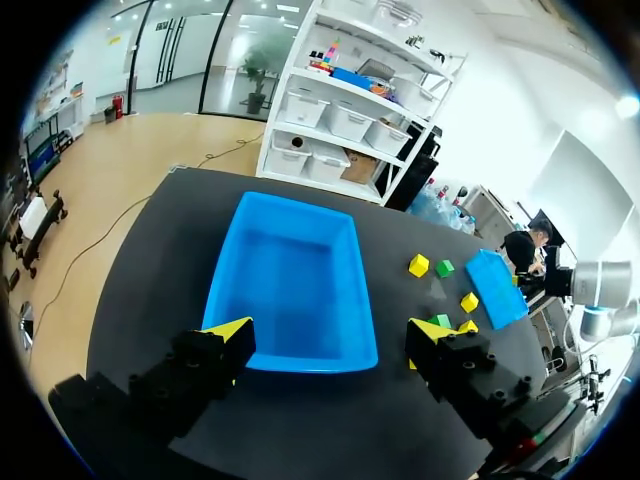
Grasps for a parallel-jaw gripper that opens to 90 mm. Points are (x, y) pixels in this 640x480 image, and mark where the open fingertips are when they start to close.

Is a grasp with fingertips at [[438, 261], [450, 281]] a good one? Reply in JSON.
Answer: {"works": true}

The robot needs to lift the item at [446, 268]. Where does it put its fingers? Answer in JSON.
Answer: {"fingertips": [[435, 262], [449, 279]]}

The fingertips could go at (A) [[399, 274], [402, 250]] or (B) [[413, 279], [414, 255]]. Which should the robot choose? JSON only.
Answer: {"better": "B", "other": "misses"}

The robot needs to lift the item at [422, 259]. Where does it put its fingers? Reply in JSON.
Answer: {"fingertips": [[406, 261], [425, 274]]}

